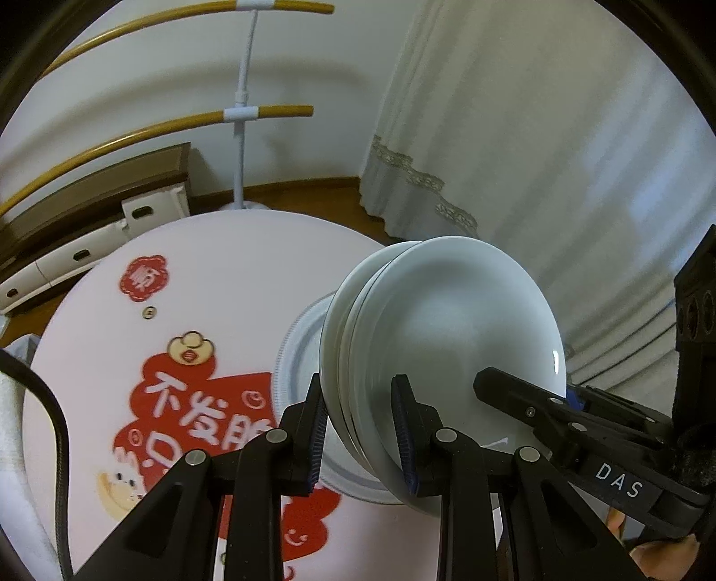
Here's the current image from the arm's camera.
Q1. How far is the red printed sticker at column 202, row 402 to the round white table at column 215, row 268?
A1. I get 6.0 in.

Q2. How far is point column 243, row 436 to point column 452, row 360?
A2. I get 7.1 in.

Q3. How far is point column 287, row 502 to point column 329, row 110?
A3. I get 58.8 in.

